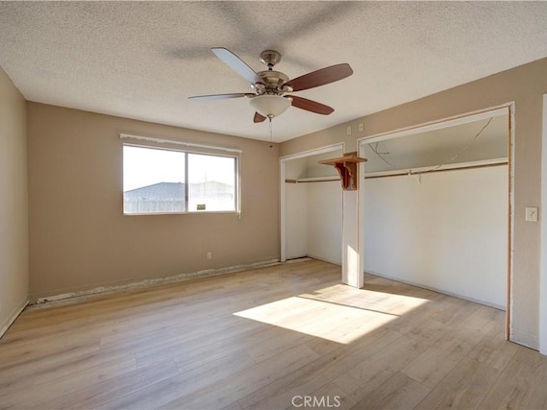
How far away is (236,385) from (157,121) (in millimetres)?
3628

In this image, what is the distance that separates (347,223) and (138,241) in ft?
10.3

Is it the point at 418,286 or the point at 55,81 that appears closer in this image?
the point at 55,81

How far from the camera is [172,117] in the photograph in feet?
12.4

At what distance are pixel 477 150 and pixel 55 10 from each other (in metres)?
4.48

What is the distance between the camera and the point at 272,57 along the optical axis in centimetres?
207

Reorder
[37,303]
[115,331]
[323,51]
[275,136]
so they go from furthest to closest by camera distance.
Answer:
[275,136], [37,303], [115,331], [323,51]

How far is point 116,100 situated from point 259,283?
10.0 ft

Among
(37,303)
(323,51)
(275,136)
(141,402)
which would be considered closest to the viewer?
(141,402)

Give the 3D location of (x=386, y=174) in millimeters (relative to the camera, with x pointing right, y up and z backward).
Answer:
(1856, 500, -4128)

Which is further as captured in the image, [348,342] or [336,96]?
[336,96]

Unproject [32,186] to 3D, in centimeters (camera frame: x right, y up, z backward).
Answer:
(-291, 22, -329)

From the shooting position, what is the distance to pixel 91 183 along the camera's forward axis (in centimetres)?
363

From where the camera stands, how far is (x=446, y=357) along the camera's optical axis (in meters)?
2.01

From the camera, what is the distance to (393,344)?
223cm

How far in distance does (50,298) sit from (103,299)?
601 mm

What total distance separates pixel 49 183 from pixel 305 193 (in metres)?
4.32

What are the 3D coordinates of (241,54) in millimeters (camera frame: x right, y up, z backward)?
(-249, 1222, -2115)

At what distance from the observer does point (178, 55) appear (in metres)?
2.17

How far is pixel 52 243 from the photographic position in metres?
3.40

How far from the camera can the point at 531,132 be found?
2.12 m

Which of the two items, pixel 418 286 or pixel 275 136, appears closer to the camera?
pixel 418 286

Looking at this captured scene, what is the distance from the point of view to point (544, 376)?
1.77m
